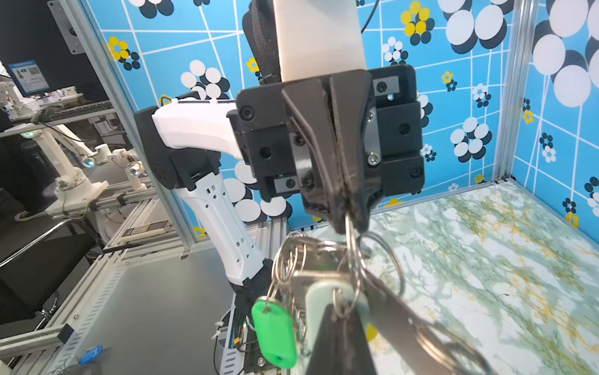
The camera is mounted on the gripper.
Could you figure out which of the spot at (233, 276) and the spot at (312, 328) is farther away? Format: JSON Answer: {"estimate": "spot at (233, 276)"}
How long would a straight line from the spot at (198, 260) to the spot at (235, 302) be in centimeters? Format: JSON Answer: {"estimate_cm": 20.1}
please estimate depth for the spot at (235, 302)
[centimeters] Format: JSON Answer: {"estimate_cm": 59.0}
Please report the distance between the lens and the spot at (595, 252). [centimeters] Format: JSON Answer: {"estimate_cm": 52.3}
What is the depth value of the spot at (484, 78) in centimeters? Format: JSON Answer: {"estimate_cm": 66.6}
Less than 100 centimetres between the lens and the spot at (8, 350)? Format: JSON Answer: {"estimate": true}
How far does the spot at (198, 260) lie from the point of view of this shot in centimeters? Format: JSON Answer: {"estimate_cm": 74.7}
